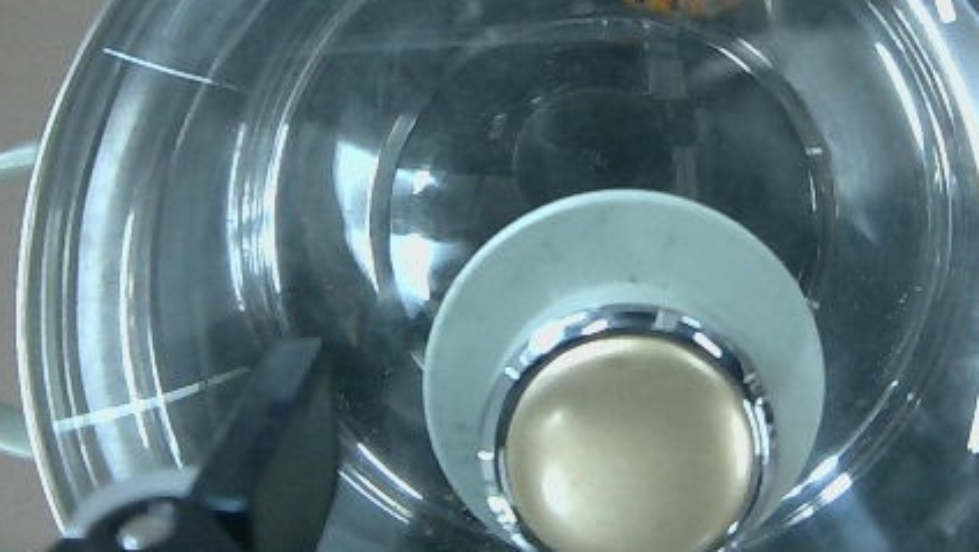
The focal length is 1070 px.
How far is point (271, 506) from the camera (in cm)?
11.4
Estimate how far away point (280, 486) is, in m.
0.118
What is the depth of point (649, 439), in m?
0.130
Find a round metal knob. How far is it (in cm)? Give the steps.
Position in the image: (626, 449)
Opposite edges: (530, 372), (725, 534)
Apparent span = √((725 - 530)² + (534 - 372)²) = 254 px
Physical span ≈ 3.0 cm
Depth = focal length · physical span / apparent span = 1070 · 3.0 / 254 = 12.6 cm
